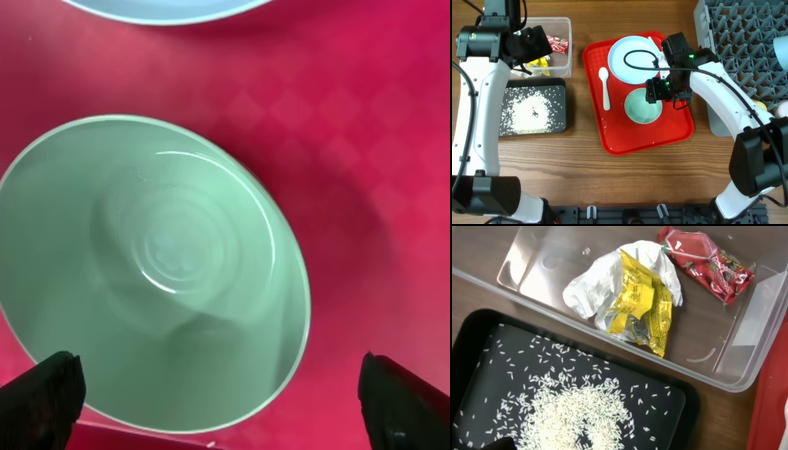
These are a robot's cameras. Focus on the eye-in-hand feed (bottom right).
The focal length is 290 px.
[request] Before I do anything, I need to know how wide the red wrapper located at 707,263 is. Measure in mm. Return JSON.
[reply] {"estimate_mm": 45}
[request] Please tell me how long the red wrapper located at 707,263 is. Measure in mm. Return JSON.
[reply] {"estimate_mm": 120}
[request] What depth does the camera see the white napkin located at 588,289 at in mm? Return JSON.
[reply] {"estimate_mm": 318}
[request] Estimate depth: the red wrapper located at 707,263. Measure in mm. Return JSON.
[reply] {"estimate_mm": 336}
